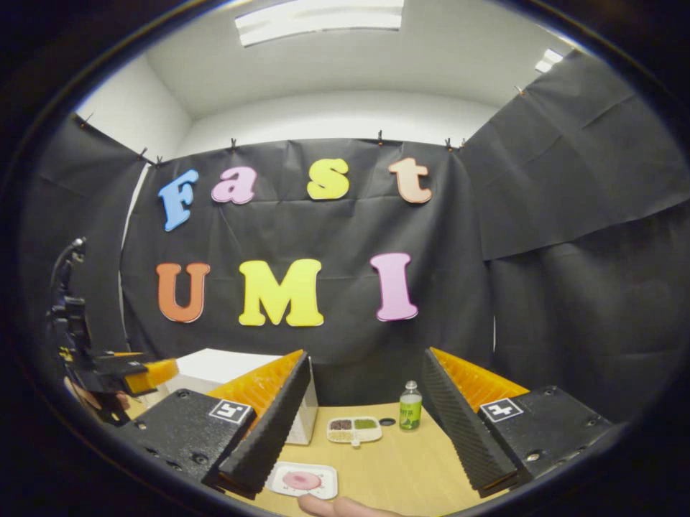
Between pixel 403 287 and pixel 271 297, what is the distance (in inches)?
20.50

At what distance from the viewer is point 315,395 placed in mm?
750

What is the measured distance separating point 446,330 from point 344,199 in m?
0.759

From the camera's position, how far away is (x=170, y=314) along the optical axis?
2.641 ft

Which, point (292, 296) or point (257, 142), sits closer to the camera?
point (292, 296)

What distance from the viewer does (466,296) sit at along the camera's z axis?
2.715 feet

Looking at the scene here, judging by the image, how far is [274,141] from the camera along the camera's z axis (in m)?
1.028

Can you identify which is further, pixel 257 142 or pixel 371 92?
pixel 371 92

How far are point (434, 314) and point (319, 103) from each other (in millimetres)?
1571

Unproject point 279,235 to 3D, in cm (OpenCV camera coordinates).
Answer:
(-27.7, -11.2, 93.6)

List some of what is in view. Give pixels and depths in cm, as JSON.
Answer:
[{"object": "green bottle", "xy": [409, 406], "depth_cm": 47.6}]

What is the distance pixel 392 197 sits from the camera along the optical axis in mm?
951

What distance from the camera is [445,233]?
2.986 ft

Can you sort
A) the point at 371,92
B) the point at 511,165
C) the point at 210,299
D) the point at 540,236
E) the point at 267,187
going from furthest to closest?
the point at 371,92 > the point at 267,187 > the point at 210,299 > the point at 511,165 > the point at 540,236

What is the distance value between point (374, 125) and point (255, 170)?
2.613 feet

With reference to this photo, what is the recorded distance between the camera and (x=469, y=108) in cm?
144.2

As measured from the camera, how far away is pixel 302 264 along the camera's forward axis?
0.905 m

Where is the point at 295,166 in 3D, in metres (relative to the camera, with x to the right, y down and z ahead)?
(-0.240, -0.500, 1.004)
